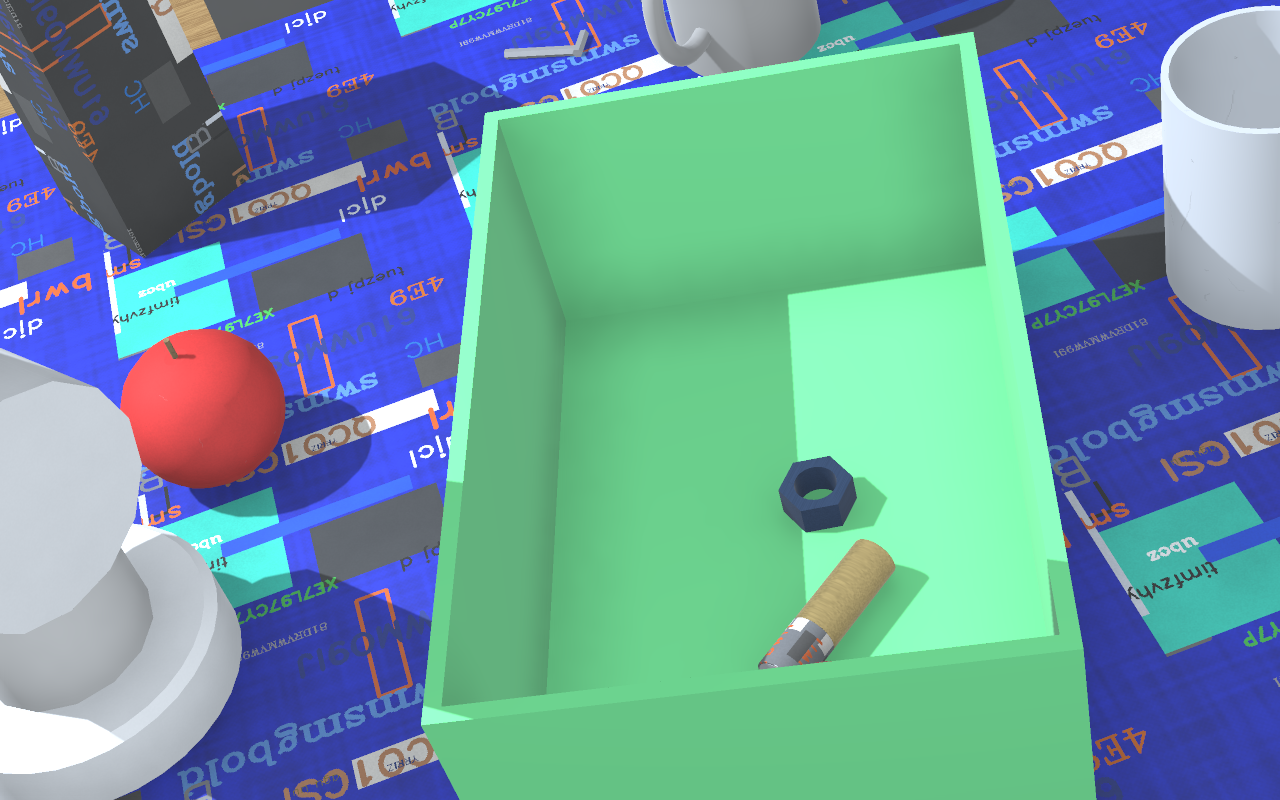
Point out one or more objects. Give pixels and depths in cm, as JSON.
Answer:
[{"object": "battery", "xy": [832, 607], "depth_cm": 72.0}]

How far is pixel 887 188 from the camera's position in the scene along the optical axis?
824 mm

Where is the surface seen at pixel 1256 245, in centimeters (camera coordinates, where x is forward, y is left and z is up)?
(76.2, -24.0, 6.0)

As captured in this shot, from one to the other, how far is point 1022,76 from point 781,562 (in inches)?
12.09

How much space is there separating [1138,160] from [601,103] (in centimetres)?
25.5

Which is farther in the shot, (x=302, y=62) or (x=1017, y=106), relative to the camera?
(x=302, y=62)

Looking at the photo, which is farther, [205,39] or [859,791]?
[205,39]

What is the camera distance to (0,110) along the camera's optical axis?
107.35 inches

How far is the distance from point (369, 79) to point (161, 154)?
5.28 inches

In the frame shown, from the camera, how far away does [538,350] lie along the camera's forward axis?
81.5cm

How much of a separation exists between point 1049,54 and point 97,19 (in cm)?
45.1

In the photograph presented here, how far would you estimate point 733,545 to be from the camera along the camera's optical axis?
77.2 centimetres

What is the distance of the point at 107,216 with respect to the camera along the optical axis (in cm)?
98.2

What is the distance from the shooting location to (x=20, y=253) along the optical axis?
101.0 cm

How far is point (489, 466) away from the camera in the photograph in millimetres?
704

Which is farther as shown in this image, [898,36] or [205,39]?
[205,39]

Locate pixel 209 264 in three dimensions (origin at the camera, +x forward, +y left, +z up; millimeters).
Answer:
(970, 214, 67)

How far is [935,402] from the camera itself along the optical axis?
801 mm
